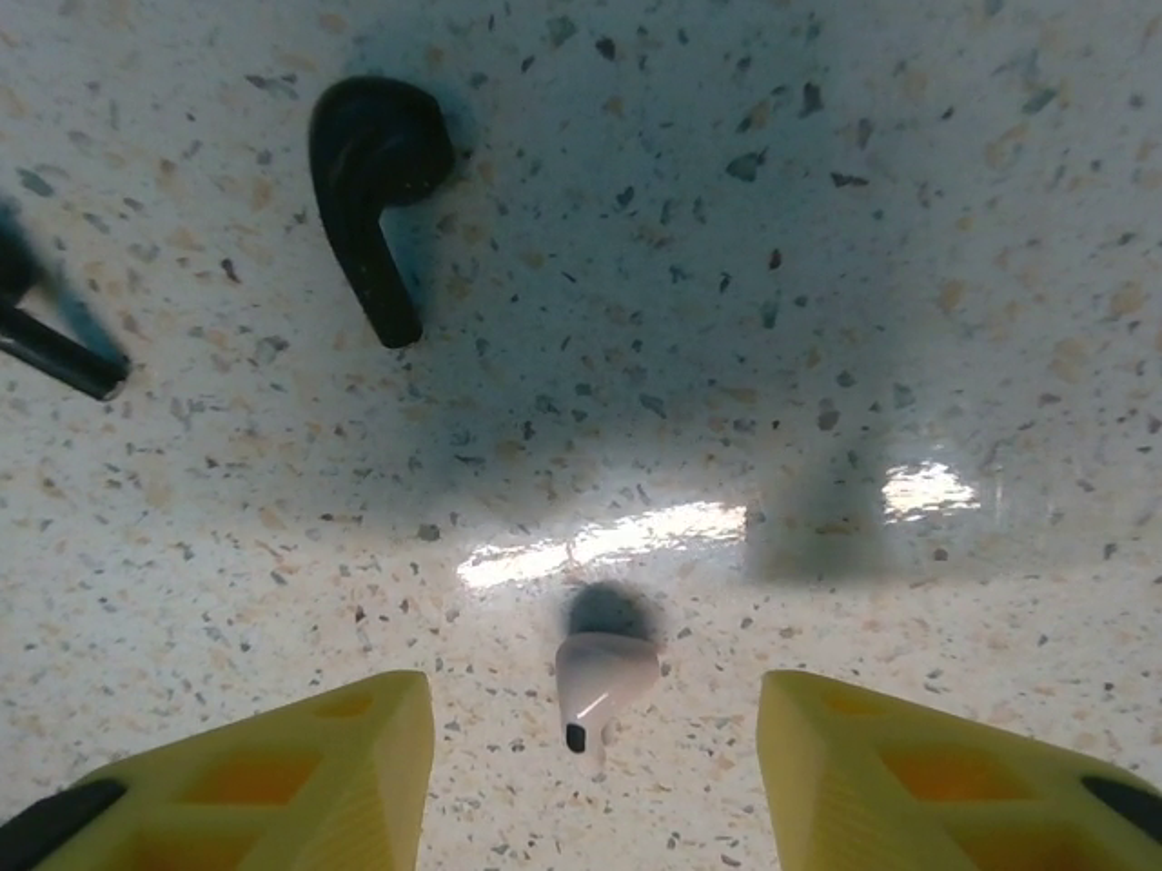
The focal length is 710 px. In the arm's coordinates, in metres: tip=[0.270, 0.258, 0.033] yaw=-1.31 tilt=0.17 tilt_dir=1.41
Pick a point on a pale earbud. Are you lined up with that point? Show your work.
Pale earbud: pixel (607, 670)
Spot straight below the gripper: (609, 633)
Error right in the picture ≈ 0.000 m
Error up in the picture ≈ -0.004 m
Picture right, in the arm's axes = (cos(yaw), sin(yaw)) = (cos(-1.31), sin(-1.31)) = (0.258, -0.966)
Picture up, in the arm's axes = (-sin(yaw), cos(yaw)) = (0.966, 0.258)
Move = error right · picture right + error up · picture up = 0.000 · (0.258, -0.966) + (-0.004) · (0.966, 0.258) = (-0.004, -0.001) m
Target = tip + move = (0.270, 0.258) + (-0.004, -0.001) = (0.266, 0.257) m
Distance to move = √((-0.004)² + (-0.001)²) = 0.004 m
Lined up (within 0.02 m)? 0.004 < 0.02, so yes
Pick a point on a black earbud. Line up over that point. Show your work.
Black earbud: pixel (382, 146)
Spot straight below the gripper: (609, 633)
Error right in the picture ≈ -0.025 m
Error up in the picture ≈ 0.069 m
Picture right, in the arm's axes = (cos(yaw), sin(yaw)) = (cos(-1.31), sin(-1.31)) = (0.258, -0.966)
Picture up, in the arm's axes = (-sin(yaw), cos(yaw)) = (0.966, 0.258)
Move = error right · picture right + error up · picture up = -0.025 · (0.258, -0.966) + 0.069 · (0.966, 0.258) = (0.060, 0.042) m
Target = tip + move = (0.270, 0.258) + (0.060, 0.042) = (0.330, 0.300) m
Distance to move = √(0.060² + 0.042²) = 0.073 m
Lined up to begin with (within 0.02 m)? 0.073 ≥ 0.02, so no
